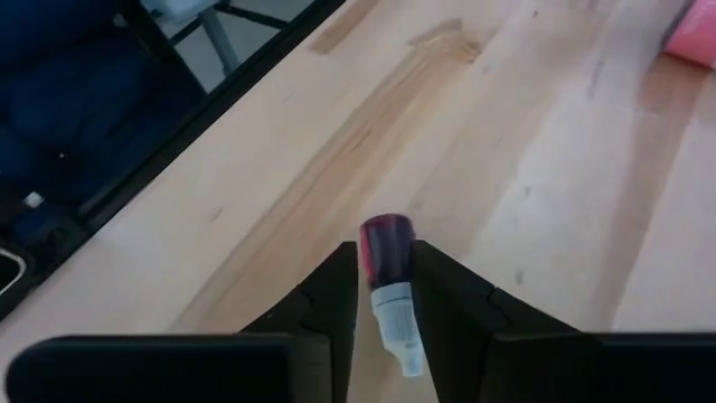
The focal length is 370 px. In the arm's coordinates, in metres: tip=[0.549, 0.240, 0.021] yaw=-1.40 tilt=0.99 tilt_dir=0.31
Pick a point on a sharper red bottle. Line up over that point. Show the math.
Sharper red bottle: at (388, 269)
Where the gripper would land: (392, 267)
Error right in the image ≈ -0.001 m
Error up in the image ≈ 0.000 m
Image right, in the arm's axes = (cos(yaw), sin(yaw)) = (cos(-1.40), sin(-1.40)) = (0.170, -0.985)
Image up, in the arm's axes = (-sin(yaw), cos(yaw)) = (0.985, 0.170)
Move = error right · image right + error up · image up = -0.001 · (0.170, -0.985) + 0.000 · (0.985, 0.170) = (0.000, 0.001) m
Target = tip + move = (0.549, 0.240) + (0.000, 0.001) = (0.549, 0.241) m
Length of the move = √(0.000² + 0.001²) = 0.001 m
Already lined up (within 0.02 m)? 0.001 < 0.02, so yes
